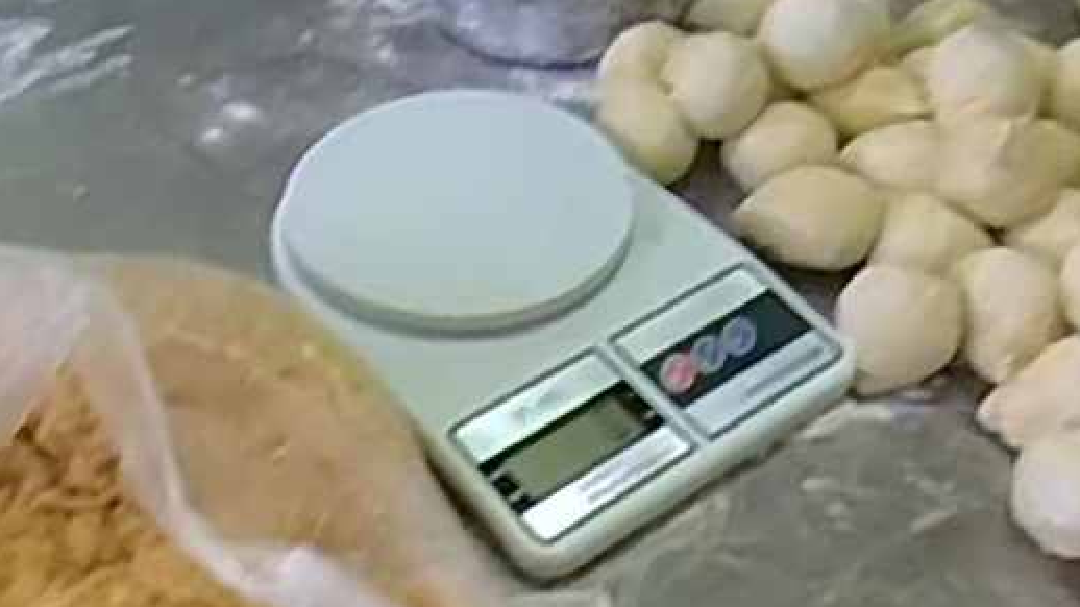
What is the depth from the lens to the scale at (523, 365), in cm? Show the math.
Edge pixels: (361, 111), (686, 506)
True size across the line of sight ≈ 19.7 cm
Apparent size = sqrt((686 - 361)^2 + (506 - 111)^2) = 512 px
Focal length ≈ 1380 px
Depth = focal length * true size / apparent size = 1380 * 19.7 / 512 = 53.1 cm
